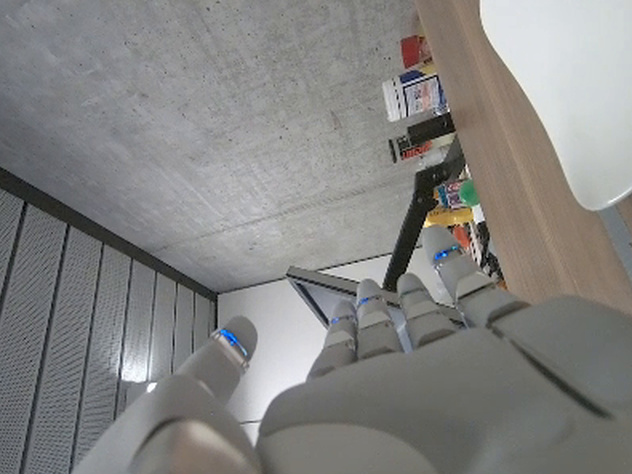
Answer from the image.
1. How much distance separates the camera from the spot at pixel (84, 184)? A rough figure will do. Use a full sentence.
The spot at pixel (84, 184) is at a depth of 1.5 metres.
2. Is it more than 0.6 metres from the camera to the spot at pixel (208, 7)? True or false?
True
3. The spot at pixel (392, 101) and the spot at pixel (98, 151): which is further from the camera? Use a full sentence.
Seen from the camera, of the spot at pixel (392, 101) and the spot at pixel (98, 151) the further one is the spot at pixel (98, 151).
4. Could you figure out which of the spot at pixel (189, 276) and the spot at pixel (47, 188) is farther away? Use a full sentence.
Of the spot at pixel (189, 276) and the spot at pixel (47, 188), the camera is farther from the spot at pixel (189, 276).
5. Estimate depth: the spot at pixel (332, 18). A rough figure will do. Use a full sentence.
The depth of the spot at pixel (332, 18) is 1.1 metres.
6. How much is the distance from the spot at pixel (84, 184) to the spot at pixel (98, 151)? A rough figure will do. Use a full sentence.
From the spot at pixel (84, 184) to the spot at pixel (98, 151) it is 0.2 metres.
